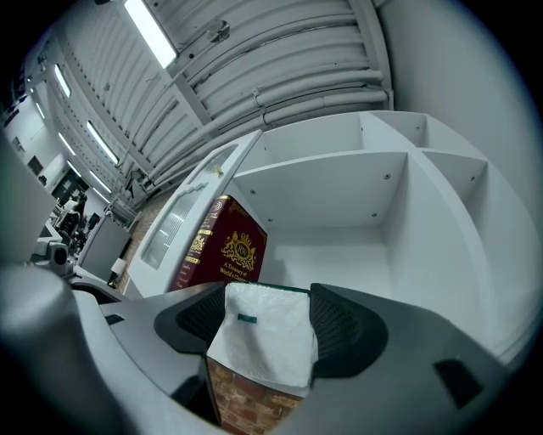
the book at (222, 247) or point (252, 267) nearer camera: The book at (222, 247).
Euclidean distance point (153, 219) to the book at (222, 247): 197 cm.
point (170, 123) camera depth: 134 cm.
